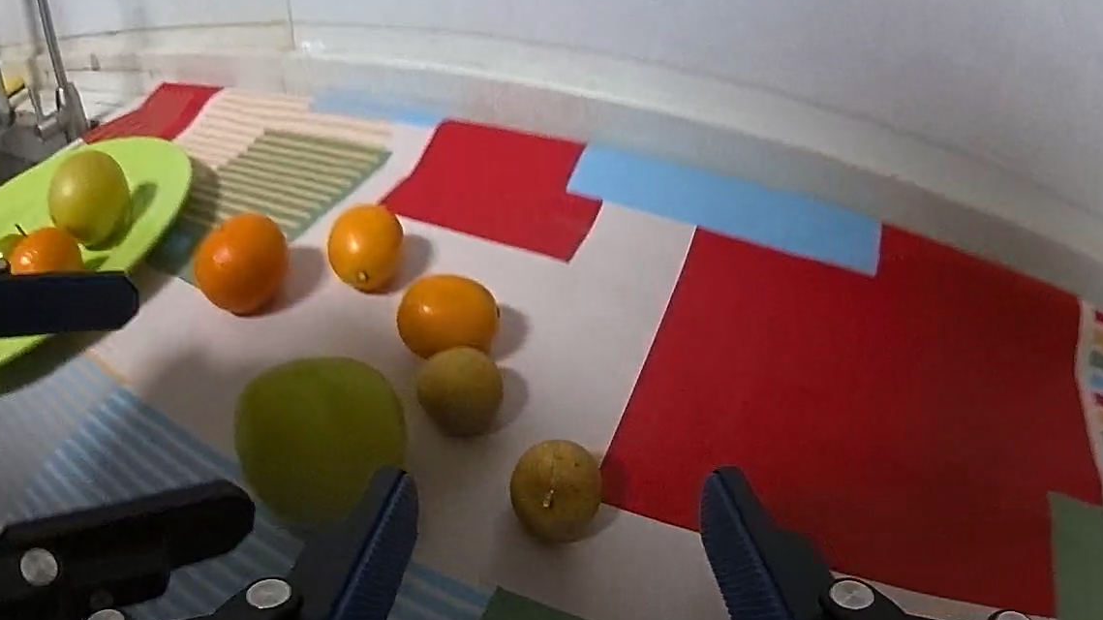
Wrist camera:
<question>Estimate the distance that separates the small brown-yellow fruit located at x=558, y=486 and the orange located at x=240, y=263. Use mm. Reply in plain English.</question>
<answer>Looks like 150 millimeters.</answer>
<question>The small brown-yellow fruit located at x=558, y=486 width? Use mm. Reply in plain English.</question>
<answer>That'd be about 25 millimeters.</answer>
<question>Determine whether the small brown-yellow fruit located at x=558, y=486 or the orange located at x=240, y=263 is closer to the camera. Reply in plain English.</question>
<answer>The small brown-yellow fruit is closer.</answer>
